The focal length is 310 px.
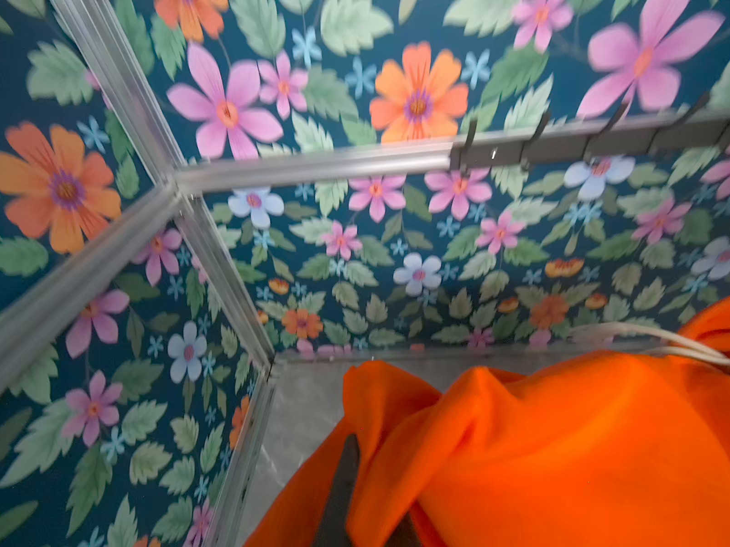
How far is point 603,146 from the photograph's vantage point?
36.5 cm

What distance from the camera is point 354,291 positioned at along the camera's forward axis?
587mm

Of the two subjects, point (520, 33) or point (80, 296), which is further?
point (520, 33)

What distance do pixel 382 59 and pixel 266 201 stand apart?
0.812 ft

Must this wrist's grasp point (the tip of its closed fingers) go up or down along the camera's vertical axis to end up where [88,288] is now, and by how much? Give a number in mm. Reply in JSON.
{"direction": "up", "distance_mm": 38}

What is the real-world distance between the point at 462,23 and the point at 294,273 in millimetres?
419

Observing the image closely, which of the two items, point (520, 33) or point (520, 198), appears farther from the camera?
point (520, 198)

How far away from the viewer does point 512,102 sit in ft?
1.23

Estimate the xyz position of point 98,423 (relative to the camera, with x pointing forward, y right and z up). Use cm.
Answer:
(34.5, -30.0, -15.9)

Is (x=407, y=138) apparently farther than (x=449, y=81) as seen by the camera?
Yes

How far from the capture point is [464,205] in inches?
18.43

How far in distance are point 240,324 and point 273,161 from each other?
33.9cm

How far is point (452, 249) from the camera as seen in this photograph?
1.705 ft

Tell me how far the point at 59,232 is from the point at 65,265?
3.5cm

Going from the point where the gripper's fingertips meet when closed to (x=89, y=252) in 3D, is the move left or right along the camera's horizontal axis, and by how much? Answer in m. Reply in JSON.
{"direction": "left", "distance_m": 0.286}

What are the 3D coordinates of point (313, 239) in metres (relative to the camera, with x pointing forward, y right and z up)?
(0.519, -0.088, 0.053)

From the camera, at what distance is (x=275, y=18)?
0.34 meters

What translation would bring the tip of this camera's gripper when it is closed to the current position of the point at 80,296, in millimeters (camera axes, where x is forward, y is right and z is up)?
(206, -276, 31)

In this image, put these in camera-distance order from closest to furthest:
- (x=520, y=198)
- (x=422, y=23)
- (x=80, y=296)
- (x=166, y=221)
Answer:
(x=80, y=296) < (x=422, y=23) < (x=166, y=221) < (x=520, y=198)

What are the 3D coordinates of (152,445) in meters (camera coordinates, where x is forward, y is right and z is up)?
(0.416, -0.289, -0.219)

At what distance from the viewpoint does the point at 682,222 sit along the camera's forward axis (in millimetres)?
467

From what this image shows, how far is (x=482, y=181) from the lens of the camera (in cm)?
44.4

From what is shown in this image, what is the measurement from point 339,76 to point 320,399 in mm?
509

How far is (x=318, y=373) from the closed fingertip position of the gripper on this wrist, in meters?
0.57

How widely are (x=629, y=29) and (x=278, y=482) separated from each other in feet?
2.39

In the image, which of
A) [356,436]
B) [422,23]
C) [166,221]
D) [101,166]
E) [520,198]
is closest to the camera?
[356,436]

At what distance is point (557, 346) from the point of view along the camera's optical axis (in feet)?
2.05
